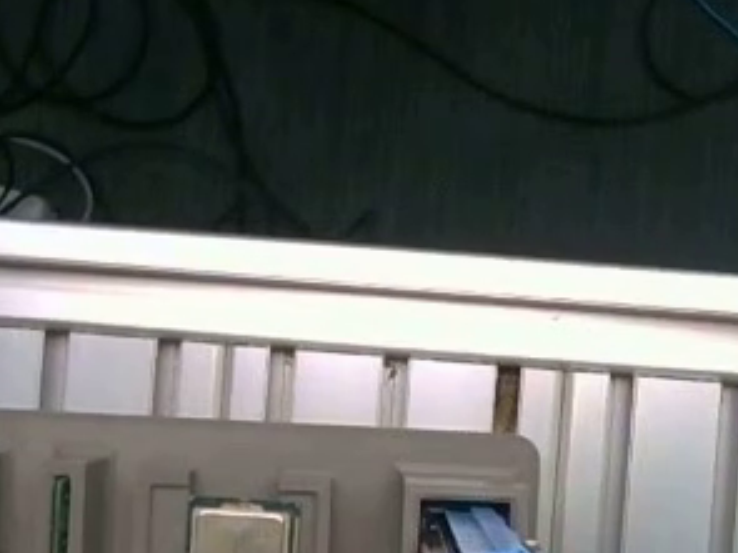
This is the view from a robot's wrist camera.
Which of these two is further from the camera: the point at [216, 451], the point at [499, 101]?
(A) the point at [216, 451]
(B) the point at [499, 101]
B
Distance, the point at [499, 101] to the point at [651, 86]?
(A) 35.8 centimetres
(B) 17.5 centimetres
B
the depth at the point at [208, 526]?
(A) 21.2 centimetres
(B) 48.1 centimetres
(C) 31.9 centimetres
C
